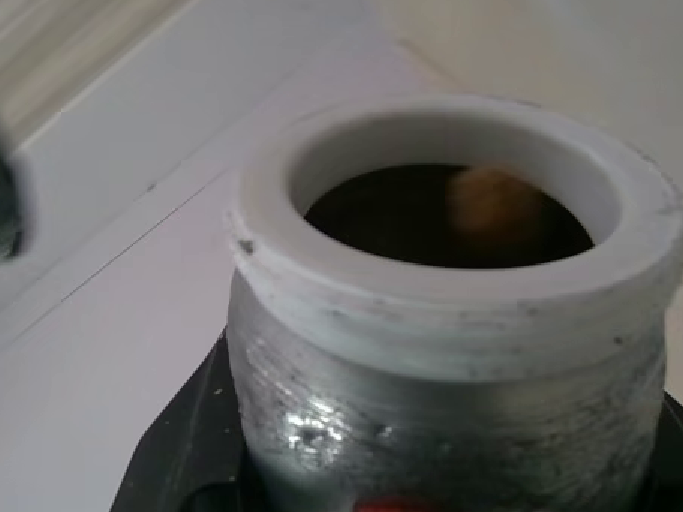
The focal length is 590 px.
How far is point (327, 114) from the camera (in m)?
0.07
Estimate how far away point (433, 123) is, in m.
0.06
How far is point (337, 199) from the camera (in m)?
0.07
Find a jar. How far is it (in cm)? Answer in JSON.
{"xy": [450, 422], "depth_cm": 5.2}
